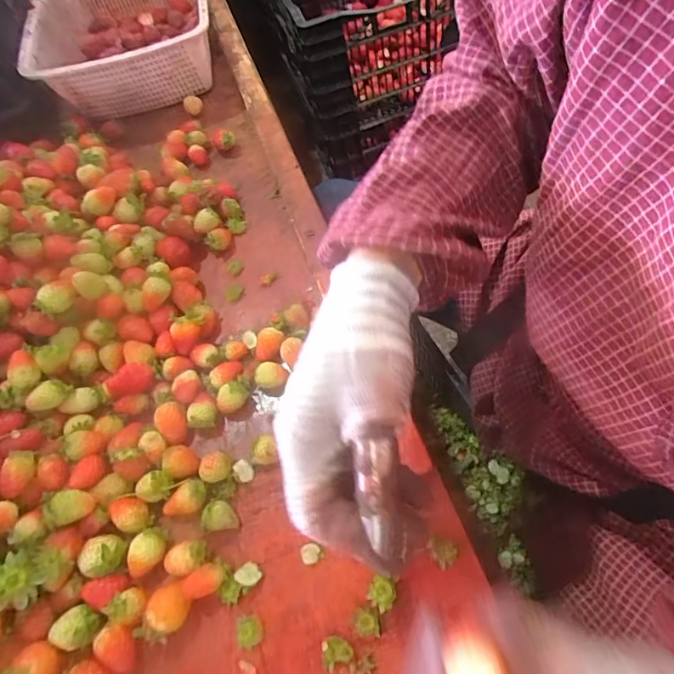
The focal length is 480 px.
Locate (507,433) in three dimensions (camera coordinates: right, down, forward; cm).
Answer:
(17.5, 9.6, 47.9)

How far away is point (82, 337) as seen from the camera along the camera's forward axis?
1.413ft

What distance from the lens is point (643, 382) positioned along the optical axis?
272 mm

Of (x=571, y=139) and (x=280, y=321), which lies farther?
(x=280, y=321)

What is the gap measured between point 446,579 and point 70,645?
236mm

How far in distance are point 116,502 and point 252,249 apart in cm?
24.7

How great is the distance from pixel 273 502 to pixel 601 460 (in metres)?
0.28

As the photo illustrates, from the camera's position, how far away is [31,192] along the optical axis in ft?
1.61

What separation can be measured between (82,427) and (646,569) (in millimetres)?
464

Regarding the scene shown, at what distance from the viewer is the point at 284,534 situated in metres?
0.36

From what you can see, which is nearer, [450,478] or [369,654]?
[369,654]

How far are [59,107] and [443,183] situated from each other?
0.55 metres

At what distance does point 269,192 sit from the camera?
1.721ft

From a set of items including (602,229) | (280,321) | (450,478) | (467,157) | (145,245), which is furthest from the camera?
(450,478)

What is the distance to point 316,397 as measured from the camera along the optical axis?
22.6cm

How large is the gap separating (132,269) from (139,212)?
8.2cm

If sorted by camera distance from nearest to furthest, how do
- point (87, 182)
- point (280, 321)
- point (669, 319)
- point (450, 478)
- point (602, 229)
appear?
point (669, 319), point (602, 229), point (280, 321), point (87, 182), point (450, 478)

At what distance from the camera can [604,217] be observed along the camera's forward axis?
0.24 meters

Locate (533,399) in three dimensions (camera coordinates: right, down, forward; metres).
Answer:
(0.202, 0.061, 0.477)

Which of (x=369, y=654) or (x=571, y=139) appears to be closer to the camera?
(x=571, y=139)

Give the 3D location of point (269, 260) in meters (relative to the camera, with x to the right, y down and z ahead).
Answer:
(-0.065, -0.079, 0.477)

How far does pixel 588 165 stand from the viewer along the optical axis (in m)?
0.23

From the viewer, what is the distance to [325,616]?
0.33m
